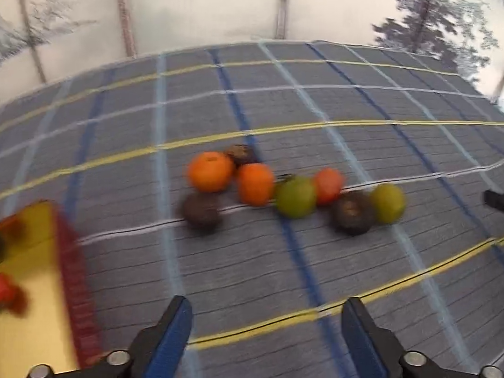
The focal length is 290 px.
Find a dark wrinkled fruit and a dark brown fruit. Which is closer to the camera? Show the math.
Dark wrinkled fruit: at (351, 214), depth ~ 23.8 cm
Dark brown fruit: at (241, 154), depth ~ 27.7 cm
Comparison: 23.8 < 27.7
Answer: dark wrinkled fruit
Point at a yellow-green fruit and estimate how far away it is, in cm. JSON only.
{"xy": [387, 197], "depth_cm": 24.1}
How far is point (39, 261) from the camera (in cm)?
21.4
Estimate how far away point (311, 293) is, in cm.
21.7
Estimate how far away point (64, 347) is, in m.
0.17
